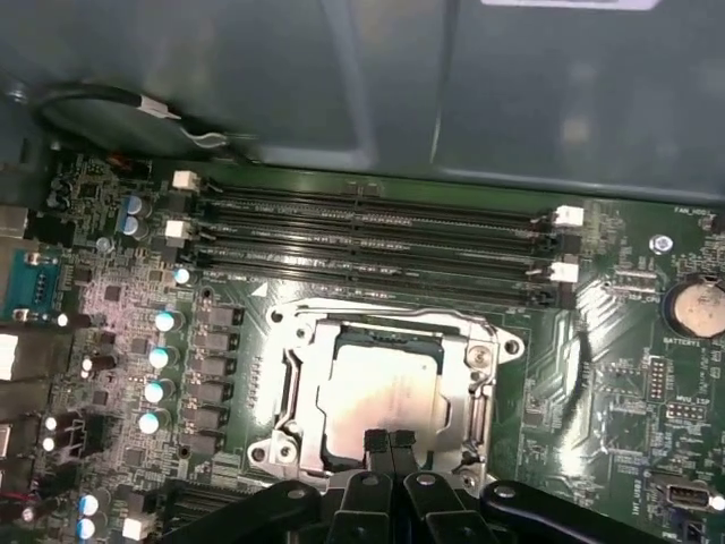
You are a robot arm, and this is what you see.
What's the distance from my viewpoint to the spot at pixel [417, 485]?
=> approx. 11.1 cm
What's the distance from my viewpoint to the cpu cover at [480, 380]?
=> approx. 16.9 cm
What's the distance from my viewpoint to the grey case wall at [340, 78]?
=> approx. 12.0 cm
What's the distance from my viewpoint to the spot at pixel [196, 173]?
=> approx. 17.8 cm
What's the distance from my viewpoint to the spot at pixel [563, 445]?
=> approx. 16.9 cm
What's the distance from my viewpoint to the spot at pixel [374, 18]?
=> approx. 9.3 cm
